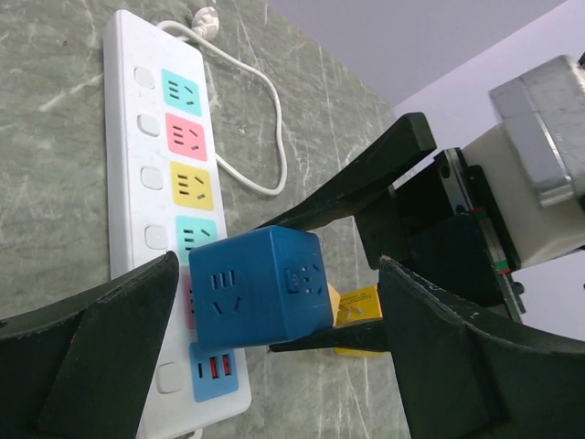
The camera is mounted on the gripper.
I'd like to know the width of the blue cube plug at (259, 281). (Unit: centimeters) To fit around the blue cube plug at (259, 281), the fingers should spread 7.7 cm.
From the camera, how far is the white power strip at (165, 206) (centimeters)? The white power strip at (165, 206) is at a depth of 23.9 cm.
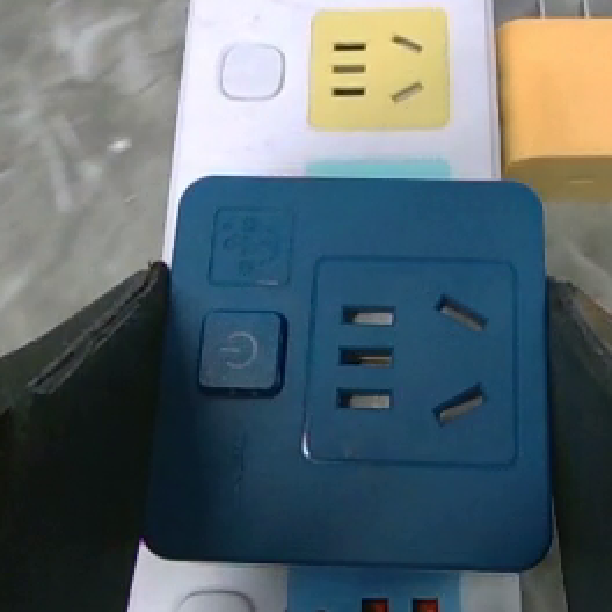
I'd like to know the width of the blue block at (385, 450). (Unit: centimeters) To fit around the blue block at (385, 450), the fingers should spread 5.7 cm.
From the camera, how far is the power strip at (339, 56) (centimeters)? The power strip at (339, 56) is at a depth of 22.1 cm.
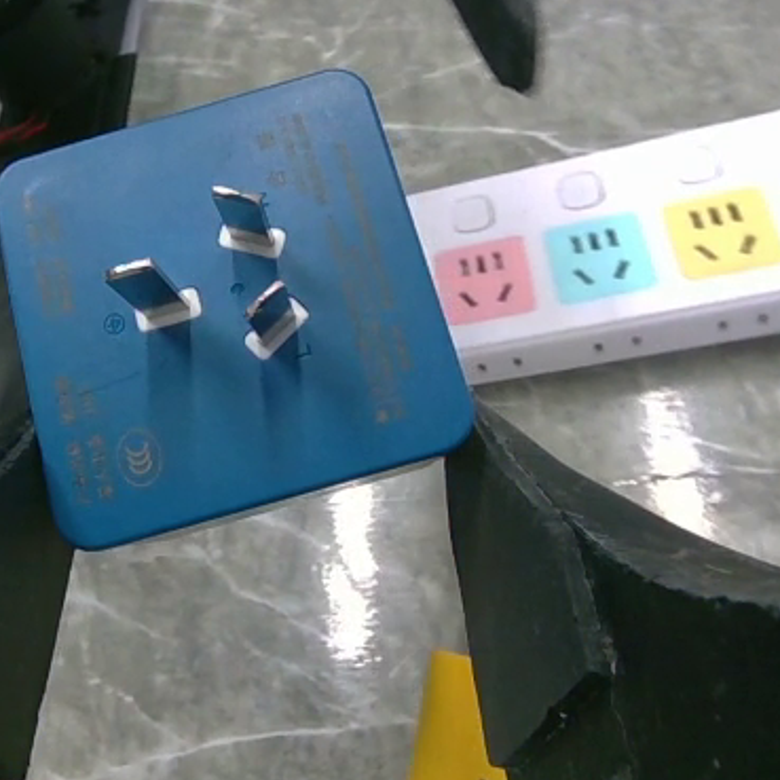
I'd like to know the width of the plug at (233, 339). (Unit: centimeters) To fit around the plug at (233, 339), the fingers should spread 5.8 cm.
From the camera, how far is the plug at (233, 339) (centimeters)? The plug at (233, 339) is at a depth of 11.6 cm.
